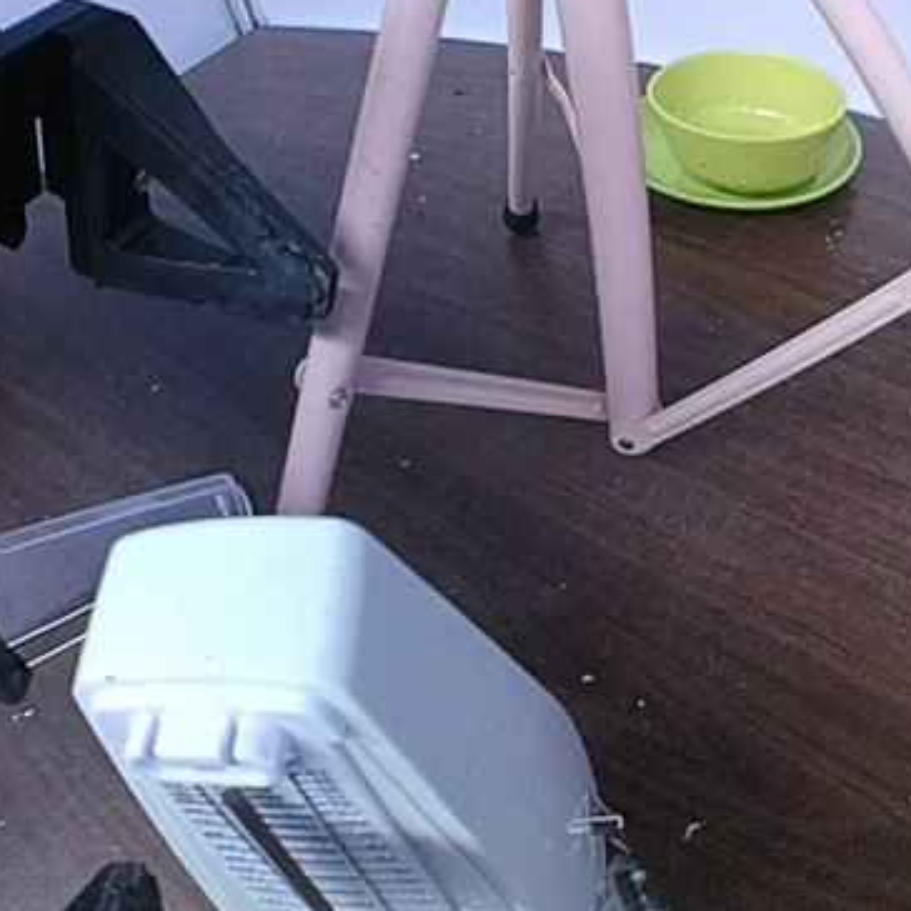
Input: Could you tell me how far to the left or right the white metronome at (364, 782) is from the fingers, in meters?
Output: left 0.001 m
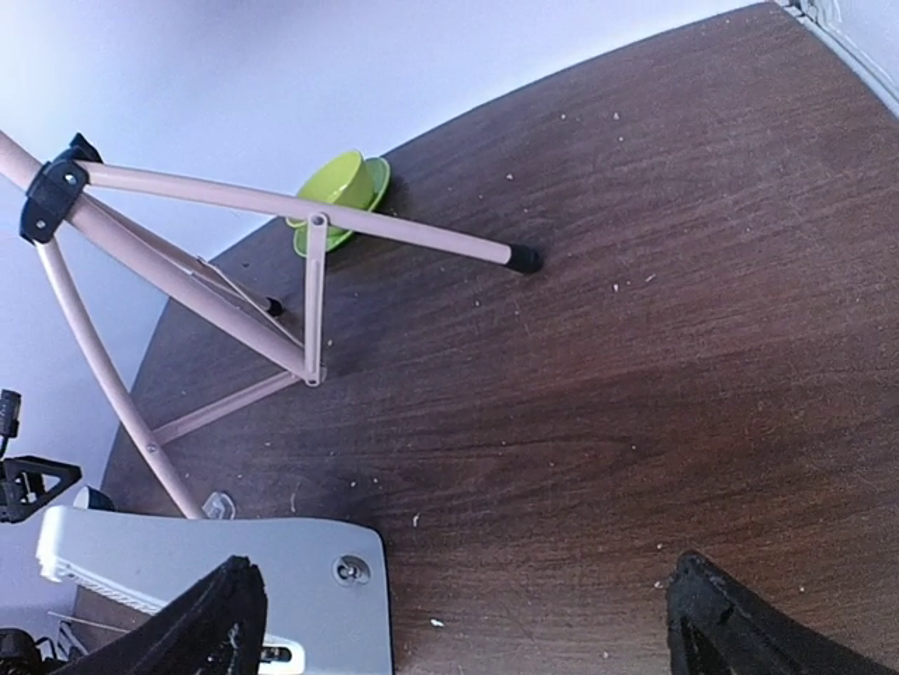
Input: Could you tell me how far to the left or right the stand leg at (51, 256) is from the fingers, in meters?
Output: left 0.236 m
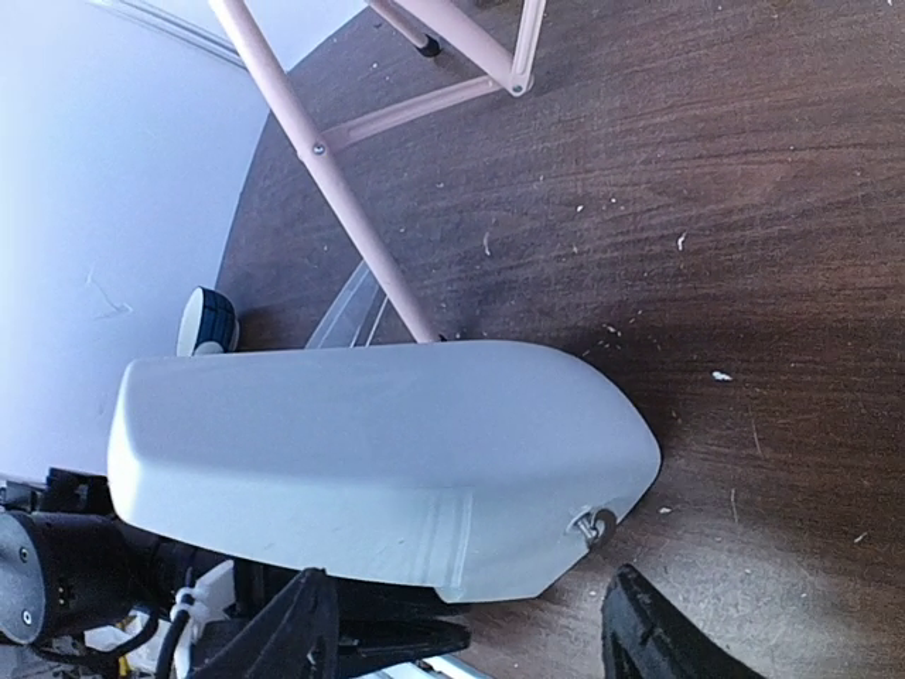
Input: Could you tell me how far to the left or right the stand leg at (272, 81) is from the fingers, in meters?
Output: left 0.083 m
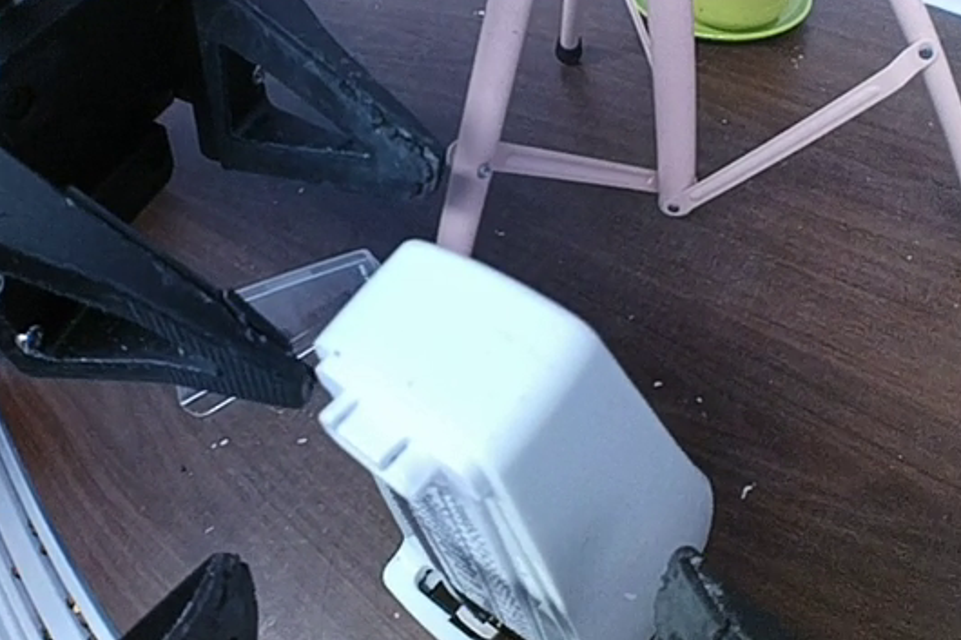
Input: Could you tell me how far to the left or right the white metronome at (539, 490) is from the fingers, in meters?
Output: right 0.013 m
